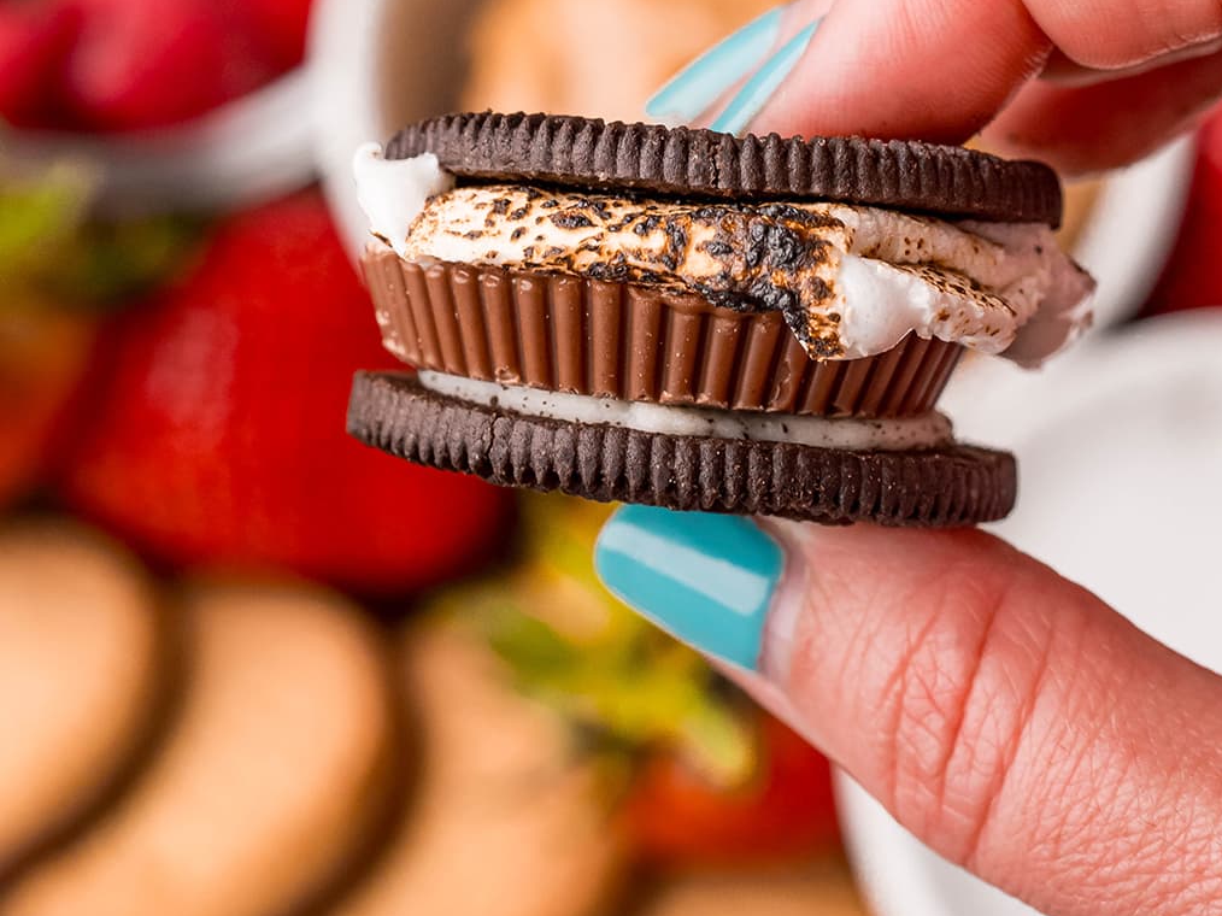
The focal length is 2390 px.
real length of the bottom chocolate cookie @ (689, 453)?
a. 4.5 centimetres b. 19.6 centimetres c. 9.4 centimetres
a
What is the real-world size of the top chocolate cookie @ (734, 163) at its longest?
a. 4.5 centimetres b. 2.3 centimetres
a
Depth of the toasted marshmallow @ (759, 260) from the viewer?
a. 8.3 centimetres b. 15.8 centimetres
b
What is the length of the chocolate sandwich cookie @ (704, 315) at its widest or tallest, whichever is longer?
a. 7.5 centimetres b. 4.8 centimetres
b
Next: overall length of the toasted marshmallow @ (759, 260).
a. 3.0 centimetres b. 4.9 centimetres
b
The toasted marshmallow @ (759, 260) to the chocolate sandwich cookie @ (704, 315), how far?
0.5 centimetres.
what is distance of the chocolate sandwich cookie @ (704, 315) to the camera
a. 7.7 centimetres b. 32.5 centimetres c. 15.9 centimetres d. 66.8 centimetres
c
